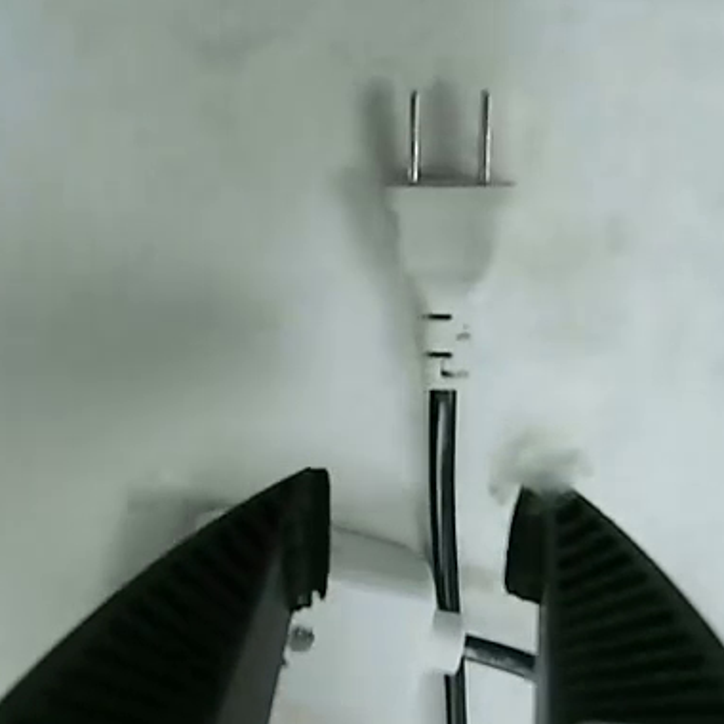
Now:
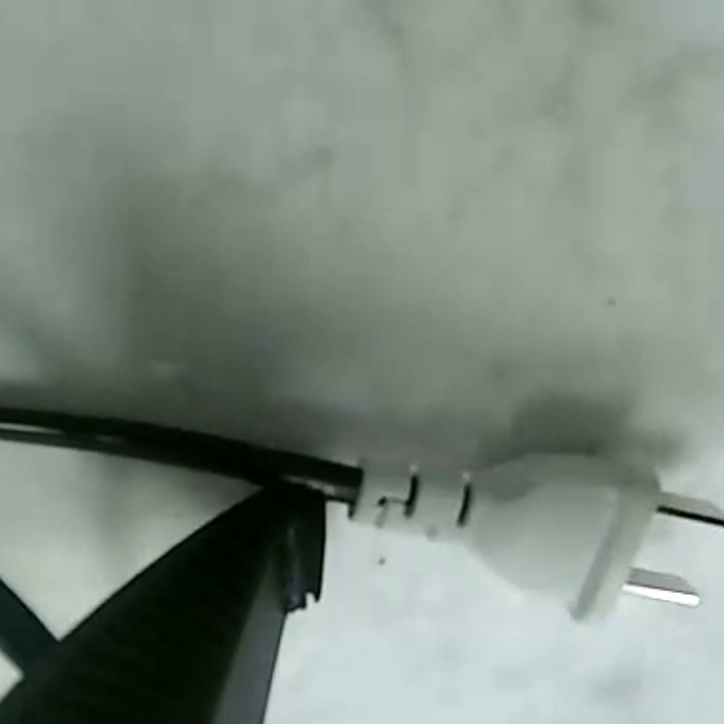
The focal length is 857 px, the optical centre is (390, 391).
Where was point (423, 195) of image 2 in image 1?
out of view
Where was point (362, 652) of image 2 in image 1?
out of view
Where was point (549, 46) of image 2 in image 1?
out of view
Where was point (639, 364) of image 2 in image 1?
out of view
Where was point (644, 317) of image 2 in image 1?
out of view
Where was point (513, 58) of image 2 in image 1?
out of view
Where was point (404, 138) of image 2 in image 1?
out of view
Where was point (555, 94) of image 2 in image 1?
out of view
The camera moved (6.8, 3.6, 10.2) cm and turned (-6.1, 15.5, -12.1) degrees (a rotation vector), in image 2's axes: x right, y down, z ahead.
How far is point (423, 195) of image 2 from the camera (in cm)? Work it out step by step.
Match in image 1: out of view, so can't triangulate
Depth by eye ≈ 10.4 cm
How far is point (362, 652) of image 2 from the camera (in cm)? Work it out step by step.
Match in image 1: out of view, so can't triangulate
Depth by eye ≈ 12.7 cm
